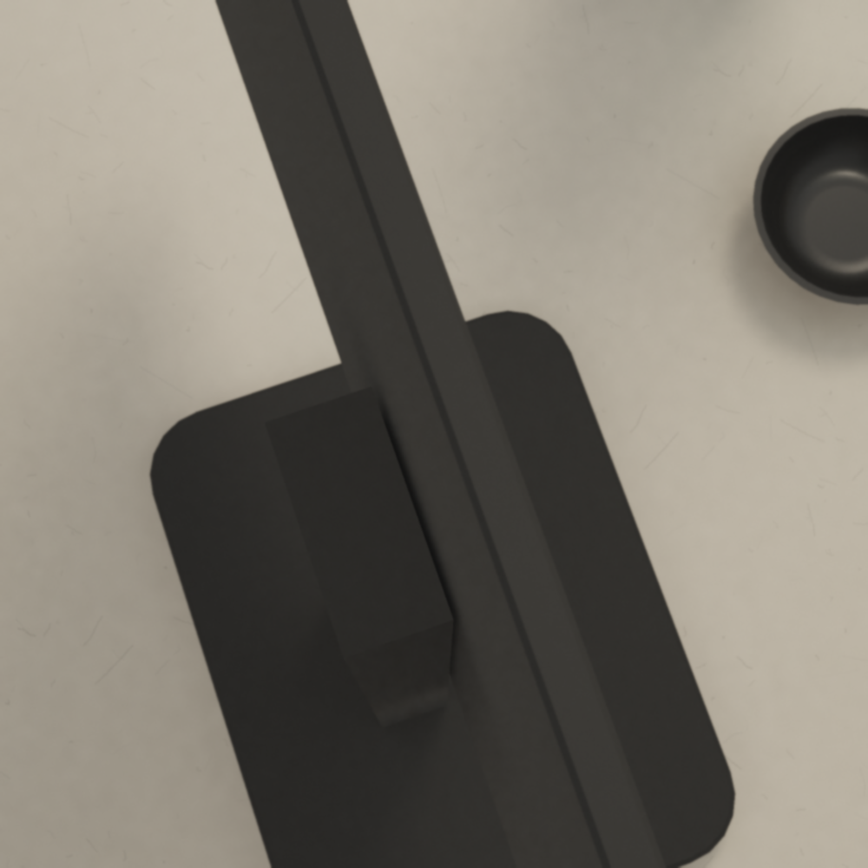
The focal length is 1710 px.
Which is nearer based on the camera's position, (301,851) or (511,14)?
(301,851)

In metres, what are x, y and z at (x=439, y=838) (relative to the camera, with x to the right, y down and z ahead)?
(0.002, 0.147, 0.622)

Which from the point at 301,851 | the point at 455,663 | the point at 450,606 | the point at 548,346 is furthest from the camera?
the point at 548,346

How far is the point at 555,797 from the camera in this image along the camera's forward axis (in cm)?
27.1

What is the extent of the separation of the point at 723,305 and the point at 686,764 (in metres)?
0.18

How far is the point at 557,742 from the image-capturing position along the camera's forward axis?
232 millimetres

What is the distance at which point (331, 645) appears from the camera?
638mm

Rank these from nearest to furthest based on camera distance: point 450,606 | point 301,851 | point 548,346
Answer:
point 450,606 < point 301,851 < point 548,346

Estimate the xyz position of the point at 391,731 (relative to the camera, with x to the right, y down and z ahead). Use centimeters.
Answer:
(-1.6, 10.9, 63.1)

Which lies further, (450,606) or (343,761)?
(343,761)

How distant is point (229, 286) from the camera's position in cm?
67.9

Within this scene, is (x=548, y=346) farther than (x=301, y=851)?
Yes

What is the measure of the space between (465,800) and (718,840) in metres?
0.09

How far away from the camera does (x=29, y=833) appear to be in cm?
63.2

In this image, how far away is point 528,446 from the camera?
2.147 ft

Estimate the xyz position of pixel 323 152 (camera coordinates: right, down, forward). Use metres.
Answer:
(-0.019, -0.049, 0.300)

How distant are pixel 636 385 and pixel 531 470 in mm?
56

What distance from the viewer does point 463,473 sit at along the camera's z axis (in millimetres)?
240

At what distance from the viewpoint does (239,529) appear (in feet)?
2.12

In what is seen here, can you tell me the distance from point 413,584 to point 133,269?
1.131 feet

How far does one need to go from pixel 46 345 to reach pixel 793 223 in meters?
0.30

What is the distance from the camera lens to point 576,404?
25.90 inches

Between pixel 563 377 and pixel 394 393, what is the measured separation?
1.095ft
